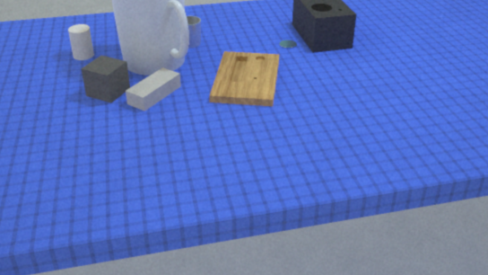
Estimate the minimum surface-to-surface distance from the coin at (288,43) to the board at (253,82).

0.038 m

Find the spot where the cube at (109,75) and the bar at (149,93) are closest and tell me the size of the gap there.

0.018 m

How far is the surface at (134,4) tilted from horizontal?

89 deg

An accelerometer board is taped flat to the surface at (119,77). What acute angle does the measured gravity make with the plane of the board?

0 deg

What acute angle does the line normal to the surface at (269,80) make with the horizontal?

90 deg

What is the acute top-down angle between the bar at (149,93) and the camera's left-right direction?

57 deg

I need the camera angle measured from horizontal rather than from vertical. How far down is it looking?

36 deg

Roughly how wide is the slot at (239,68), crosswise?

0.015 m

